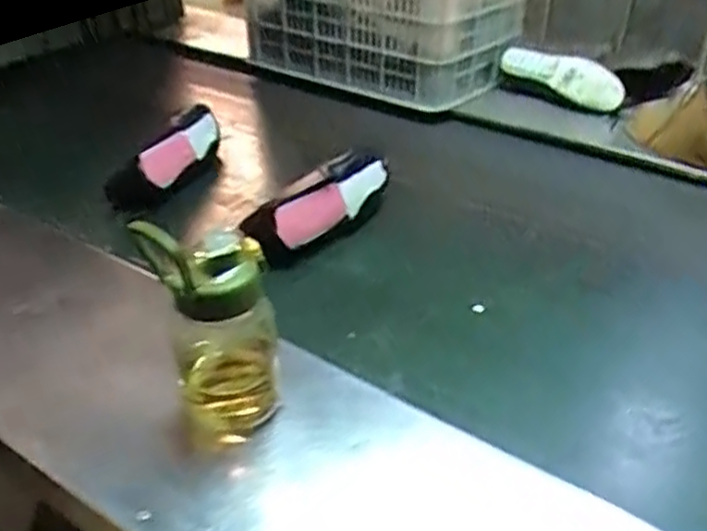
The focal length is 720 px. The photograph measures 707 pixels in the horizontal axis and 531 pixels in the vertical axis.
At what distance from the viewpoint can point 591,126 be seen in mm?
1284

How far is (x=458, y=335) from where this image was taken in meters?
0.810

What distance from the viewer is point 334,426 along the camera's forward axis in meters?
0.642

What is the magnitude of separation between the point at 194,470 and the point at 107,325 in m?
0.280

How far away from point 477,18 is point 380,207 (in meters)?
0.501

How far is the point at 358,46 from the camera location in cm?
151.1

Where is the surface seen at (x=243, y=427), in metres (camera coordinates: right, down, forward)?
(-0.099, 0.146, 0.652)

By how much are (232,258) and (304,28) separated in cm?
104.3

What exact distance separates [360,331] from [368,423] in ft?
0.612

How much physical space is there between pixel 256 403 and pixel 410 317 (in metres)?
0.244

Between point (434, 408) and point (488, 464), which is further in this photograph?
point (434, 408)

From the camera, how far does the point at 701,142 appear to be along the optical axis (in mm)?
1140

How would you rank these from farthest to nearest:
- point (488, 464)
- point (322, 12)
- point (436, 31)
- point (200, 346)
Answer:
1. point (322, 12)
2. point (436, 31)
3. point (200, 346)
4. point (488, 464)

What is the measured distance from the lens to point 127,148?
1.197 metres

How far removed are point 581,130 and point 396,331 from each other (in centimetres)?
66.0

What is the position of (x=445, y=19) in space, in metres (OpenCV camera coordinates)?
(0.163, -0.432, 1.254)

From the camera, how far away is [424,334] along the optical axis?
0.808 metres

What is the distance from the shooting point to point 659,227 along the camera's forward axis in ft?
3.359

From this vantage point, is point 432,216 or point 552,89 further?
point 552,89

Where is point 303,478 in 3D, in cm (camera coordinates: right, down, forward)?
(-4.2, 17.9, 60.5)

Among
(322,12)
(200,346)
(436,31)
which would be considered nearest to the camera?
(200,346)

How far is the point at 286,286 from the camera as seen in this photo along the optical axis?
869 mm

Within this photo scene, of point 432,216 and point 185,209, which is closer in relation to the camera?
point 432,216
